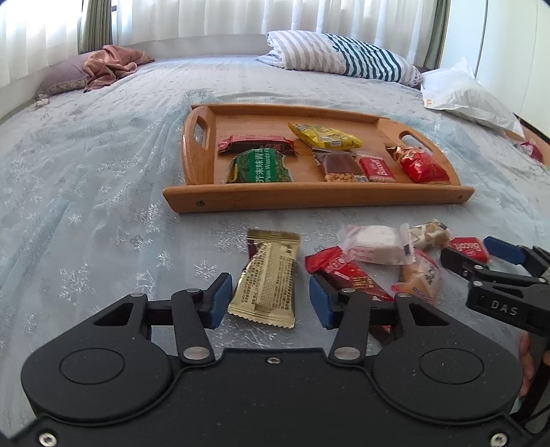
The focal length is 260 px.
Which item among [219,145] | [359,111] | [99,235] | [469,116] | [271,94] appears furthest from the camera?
[469,116]

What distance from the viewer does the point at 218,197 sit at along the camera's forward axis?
208 millimetres

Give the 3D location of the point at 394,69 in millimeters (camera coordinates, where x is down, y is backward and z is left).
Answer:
(-793, -1114, -646)

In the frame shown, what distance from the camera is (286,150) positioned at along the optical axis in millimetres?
294

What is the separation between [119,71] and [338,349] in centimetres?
111.9

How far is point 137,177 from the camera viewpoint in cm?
23.3

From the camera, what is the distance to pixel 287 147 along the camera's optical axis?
0.292m

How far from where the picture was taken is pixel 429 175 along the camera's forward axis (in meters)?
0.264

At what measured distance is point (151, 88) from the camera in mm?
584

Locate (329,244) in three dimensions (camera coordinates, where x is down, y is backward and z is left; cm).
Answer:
(2.2, -20.3, -4.4)

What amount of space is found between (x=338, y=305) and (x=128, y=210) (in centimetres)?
18.8

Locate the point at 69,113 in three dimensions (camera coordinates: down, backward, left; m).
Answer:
(-0.242, -0.422, 0.482)

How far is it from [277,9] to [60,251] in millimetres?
1631

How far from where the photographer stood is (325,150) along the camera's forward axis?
0.285 metres

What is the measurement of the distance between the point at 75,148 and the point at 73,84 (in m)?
0.782

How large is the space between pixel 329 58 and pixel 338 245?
3.660 feet

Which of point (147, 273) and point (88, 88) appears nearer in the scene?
point (147, 273)

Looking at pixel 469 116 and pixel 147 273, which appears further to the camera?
pixel 469 116

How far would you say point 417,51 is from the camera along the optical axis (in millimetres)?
1358

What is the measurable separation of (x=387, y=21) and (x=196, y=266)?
188.9cm

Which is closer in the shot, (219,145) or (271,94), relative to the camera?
(219,145)

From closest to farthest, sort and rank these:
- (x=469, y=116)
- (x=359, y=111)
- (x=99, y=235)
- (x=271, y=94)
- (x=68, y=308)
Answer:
(x=68, y=308), (x=99, y=235), (x=359, y=111), (x=271, y=94), (x=469, y=116)

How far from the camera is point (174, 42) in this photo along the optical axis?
1.206 metres
